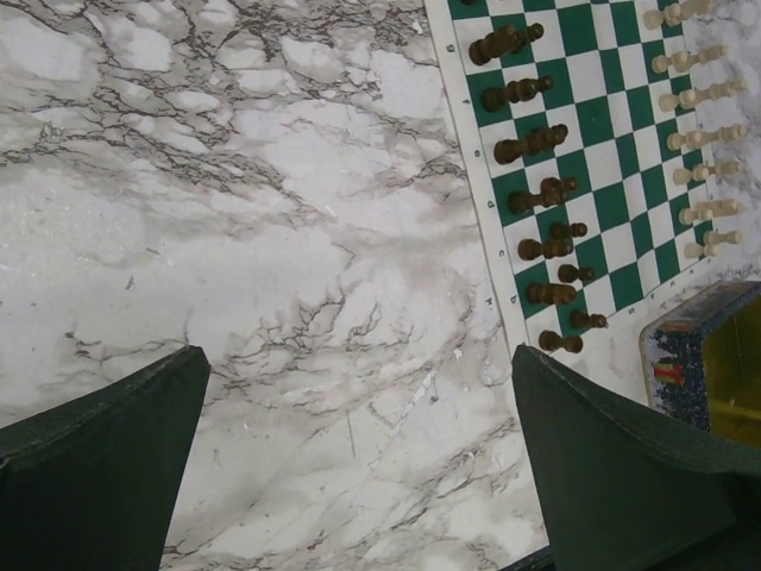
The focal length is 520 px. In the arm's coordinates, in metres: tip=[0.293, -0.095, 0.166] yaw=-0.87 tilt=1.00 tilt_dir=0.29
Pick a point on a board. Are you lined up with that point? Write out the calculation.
Board: at (587, 132)
Where the gripper would land, going straight down: (219, 329)
Offset right in the picture ≈ 0.301 m
Offset up in the picture ≈ 0.155 m
Picture right, in the arm's axes = (cos(yaw), sin(yaw)) = (cos(-0.87), sin(-0.87)) = (0.645, -0.764)
Picture up, in the arm's axes = (-sin(yaw), cos(yaw)) = (0.764, 0.645)
Move = offset right × picture right + offset up × picture up = 0.301 × (0.645, -0.764) + 0.155 × (0.764, 0.645) = (0.313, -0.130) m
Goal = tip + move = (0.293, -0.095) + (0.313, -0.130) = (0.606, -0.225) m
Distance to move = √(0.313² + (-0.130)²) = 0.339 m
Lined up (within 0.02 m)? 0.339 ≥ 0.02, so no
